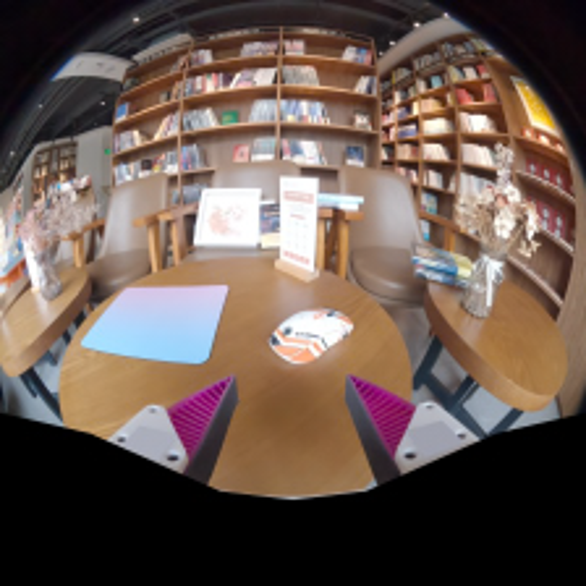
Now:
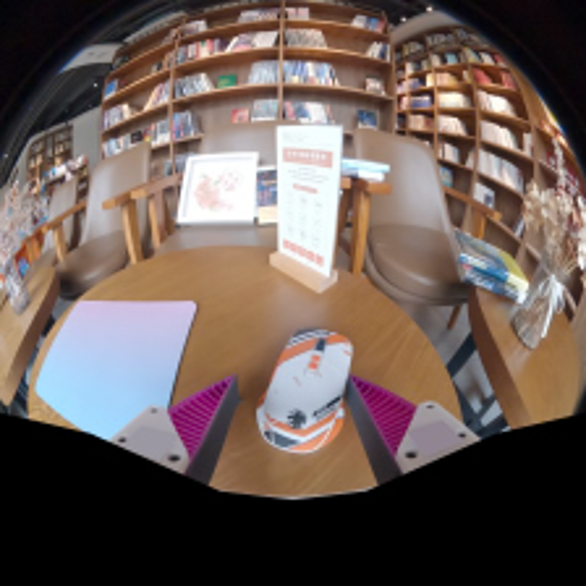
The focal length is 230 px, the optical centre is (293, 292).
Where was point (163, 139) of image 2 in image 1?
[172, 170]
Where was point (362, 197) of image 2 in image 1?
[342, 224]
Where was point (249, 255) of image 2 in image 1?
[260, 262]
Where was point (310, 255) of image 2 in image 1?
[301, 258]
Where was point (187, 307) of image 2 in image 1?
[220, 290]
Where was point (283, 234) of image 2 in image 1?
[284, 246]
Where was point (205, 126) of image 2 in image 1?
[210, 160]
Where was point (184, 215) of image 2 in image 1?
[200, 239]
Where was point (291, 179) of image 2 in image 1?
[289, 210]
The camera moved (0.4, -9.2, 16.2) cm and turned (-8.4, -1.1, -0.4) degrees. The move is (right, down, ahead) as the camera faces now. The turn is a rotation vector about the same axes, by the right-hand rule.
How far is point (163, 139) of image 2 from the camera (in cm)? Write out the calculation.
Match in image 1: (172, 170)
Lens distortion: too large to triangulate
Estimated depth ≈ 131.9 cm
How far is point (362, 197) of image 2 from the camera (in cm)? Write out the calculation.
Match in image 1: (342, 224)
Lens distortion: too large to triangulate
Estimated depth ≈ 55.4 cm
